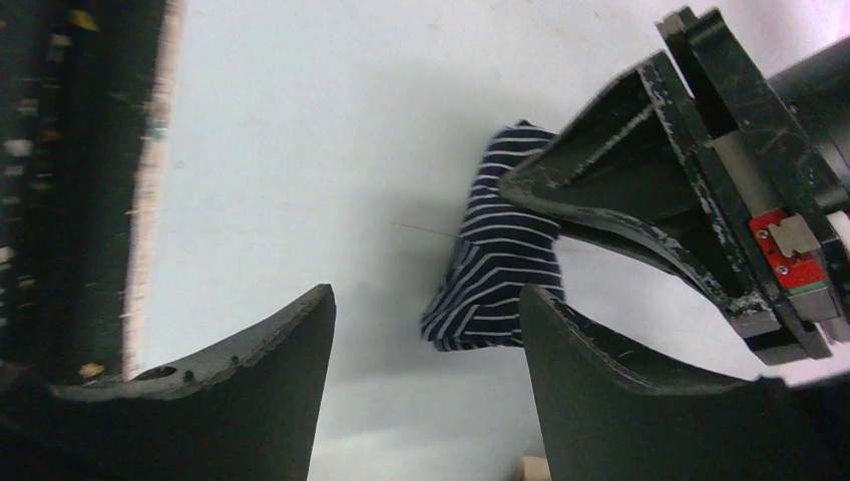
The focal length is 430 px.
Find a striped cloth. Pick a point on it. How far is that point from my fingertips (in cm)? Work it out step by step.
Where the fingertips would meet: pixel (427, 292), depth: about 14.9 cm
Striped cloth: pixel (503, 256), depth: about 19.1 cm
Forward = object depth - fingertip depth = 19.1 - 14.9 = 4.2 cm
Right of the fingertips: about 3.4 cm
Down from the fingertips: about -1.1 cm
Distance = sqrt(forward^2 + right^2 + down^2) = sqrt(4.2^2 + 3.4^2 + (-1.1)^2) = 5.5 cm
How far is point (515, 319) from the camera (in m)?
0.183
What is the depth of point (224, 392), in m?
0.068
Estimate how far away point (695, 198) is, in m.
0.125
